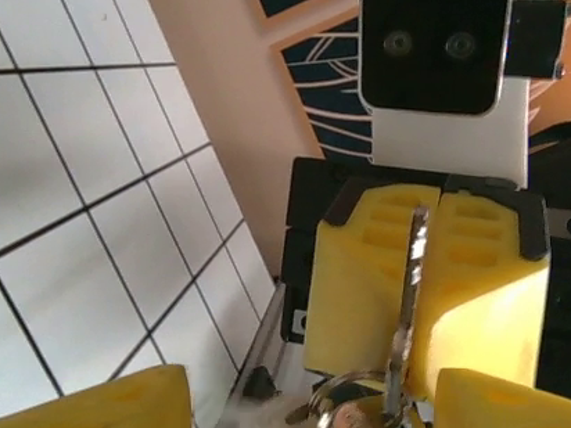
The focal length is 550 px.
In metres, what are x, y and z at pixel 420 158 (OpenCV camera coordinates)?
(0.045, -0.019, 0.181)

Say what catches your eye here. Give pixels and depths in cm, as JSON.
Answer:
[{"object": "key", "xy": [415, 261], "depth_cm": 10.8}, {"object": "white tiled counter", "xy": [28, 207], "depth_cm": 32.7}]

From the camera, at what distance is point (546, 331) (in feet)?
0.534

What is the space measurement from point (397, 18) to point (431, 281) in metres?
0.086

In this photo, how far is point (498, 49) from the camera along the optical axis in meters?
0.150

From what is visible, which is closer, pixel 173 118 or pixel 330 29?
pixel 173 118

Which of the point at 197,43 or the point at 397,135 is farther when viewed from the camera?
the point at 197,43

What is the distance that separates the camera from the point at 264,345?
1.910 ft

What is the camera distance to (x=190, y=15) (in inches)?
26.59

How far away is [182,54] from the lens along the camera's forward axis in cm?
68.4

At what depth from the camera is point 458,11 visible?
0.490ft

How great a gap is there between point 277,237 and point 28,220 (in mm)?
440

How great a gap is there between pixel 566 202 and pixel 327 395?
0.108 m

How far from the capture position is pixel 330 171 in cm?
17.7

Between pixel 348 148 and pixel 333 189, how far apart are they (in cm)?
53.1

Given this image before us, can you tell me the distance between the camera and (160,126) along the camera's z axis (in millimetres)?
538

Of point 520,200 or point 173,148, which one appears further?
point 173,148

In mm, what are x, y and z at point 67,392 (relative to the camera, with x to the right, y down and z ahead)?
(-119, 98, 306)
